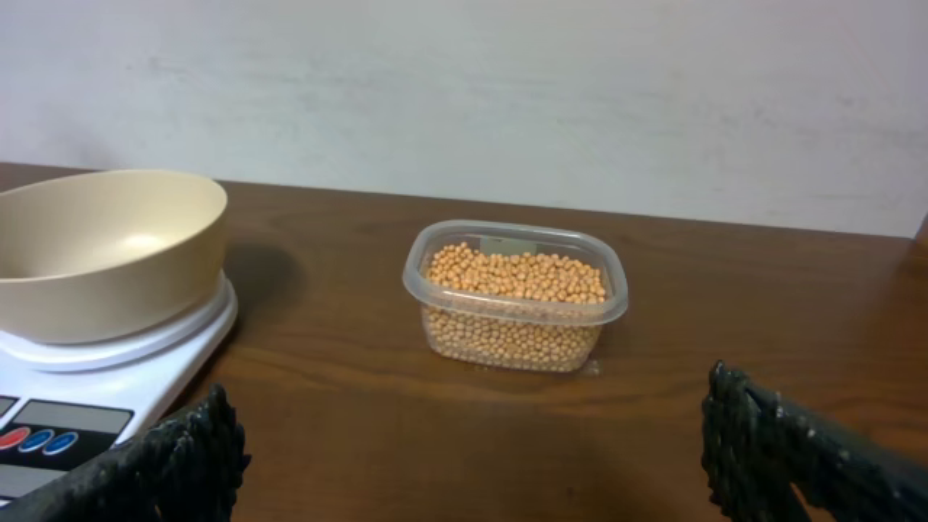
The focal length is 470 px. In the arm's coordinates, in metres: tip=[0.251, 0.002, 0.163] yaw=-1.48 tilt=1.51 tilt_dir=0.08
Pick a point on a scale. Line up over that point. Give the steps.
Scale: pixel (84, 392)
Spot straight below the gripper: below the image
Error right in the image ≈ -0.221 m
Error up in the image ≈ 0.144 m
Image right, in the arm's axes = (cos(yaw), sin(yaw)) = (cos(-1.48), sin(-1.48)) = (0.091, -0.996)
Image up, in the arm's axes = (-sin(yaw), cos(yaw)) = (0.996, 0.091)
Move = error right · image right + error up · image up = -0.221 · (0.091, -0.996) + 0.144 · (0.996, 0.091) = (0.123, 0.233) m
New position = tip + move = (0.251, 0.002) + (0.123, 0.233) = (0.374, 0.235) m
Distance to move = √(0.123² + 0.233²) = 0.263 m
Lined up before moving (within 0.02 m)? 0.263 ≥ 0.02, so no
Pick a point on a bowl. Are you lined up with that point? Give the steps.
Bowl: pixel (113, 234)
Spot straight below the gripper: below the image
Error right in the image ≈ -0.279 m
Error up in the image ≈ 0.278 m
Image right, in the arm's axes = (cos(yaw), sin(yaw)) = (cos(-1.48), sin(-1.48)) = (0.091, -0.996)
Image up, in the arm's axes = (-sin(yaw), cos(yaw)) = (0.996, 0.091)
Move = error right · image right + error up · image up = -0.279 · (0.091, -0.996) + 0.278 · (0.996, 0.091) = (0.251, 0.303) m
New position = tip + move = (0.251, 0.002) + (0.251, 0.303) = (0.502, 0.305) m
Distance to move = √(0.251² + 0.303²) = 0.393 m
Lined up (within 0.02 m)? 0.393 ≥ 0.02, so no
